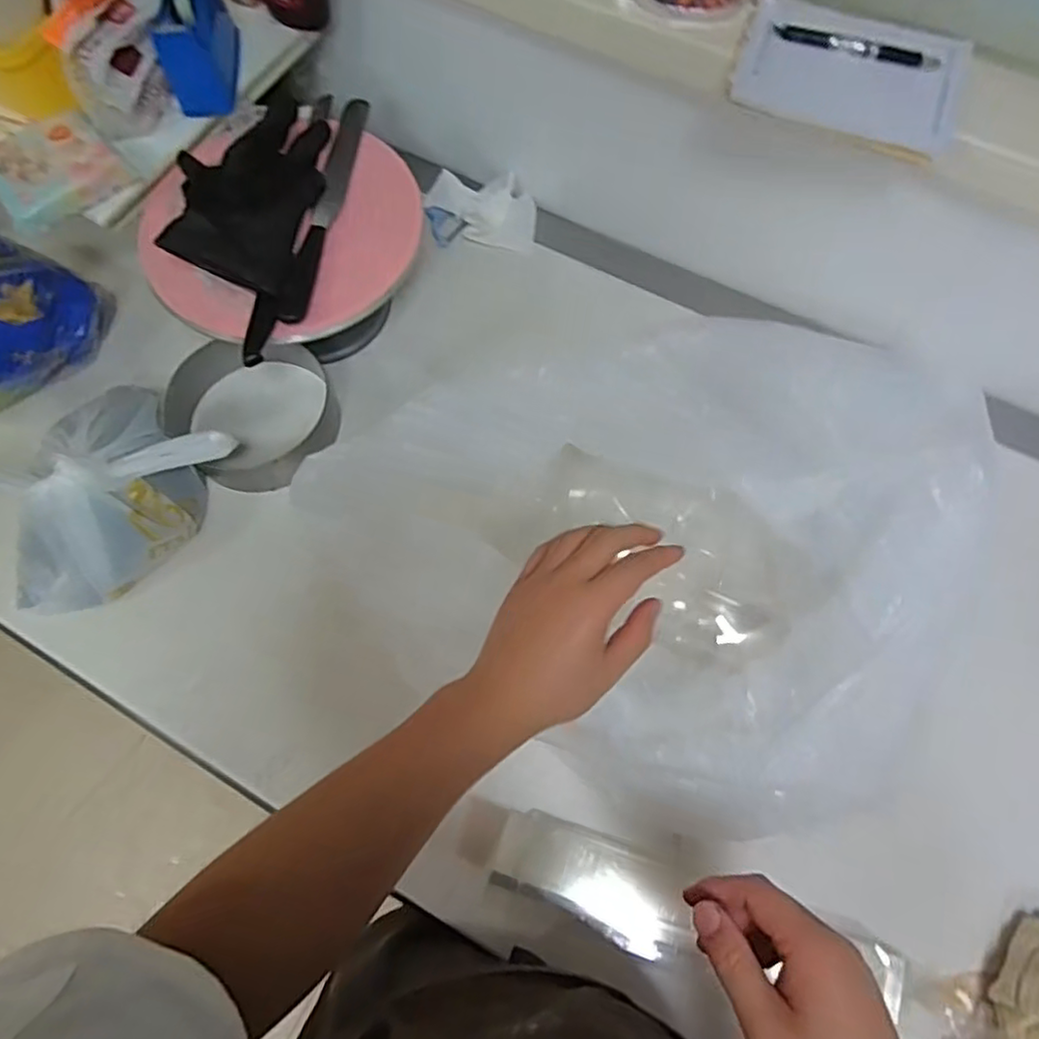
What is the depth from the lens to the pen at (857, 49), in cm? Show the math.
Opposite edges: (772, 28), (941, 65)
Physical size across the view ≈ 15.2 cm
Size in the image = √((941 − 772)² + (65 − 28)²) = 173 px
Focal length ≈ 660 px
Depth = focal length × physical size ÷ size in the image = 660 × 15.2 ÷ 173 = 58.0 cm
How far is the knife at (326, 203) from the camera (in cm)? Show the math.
Opposite edges: (361, 99), (289, 324)
Physical size across the view ≈ 24.9 cm
Size in the image = √((361 − 289)² + (324 − 99)²) = 236 px
Depth = focal length × physical size ÷ size in the image = 660 × 24.9 ÷ 236 = 69.6 cm
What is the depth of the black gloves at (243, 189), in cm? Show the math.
Opposite edges: (286, 98), (223, 280)
Physical size across the view ≈ 20.1 cm
Size in the image = √((286 − 223)² + (280 − 98)²) = 193 px
Depth = focal length × physical size ÷ size in the image = 660 × 20.1 ÷ 193 = 68.7 cm
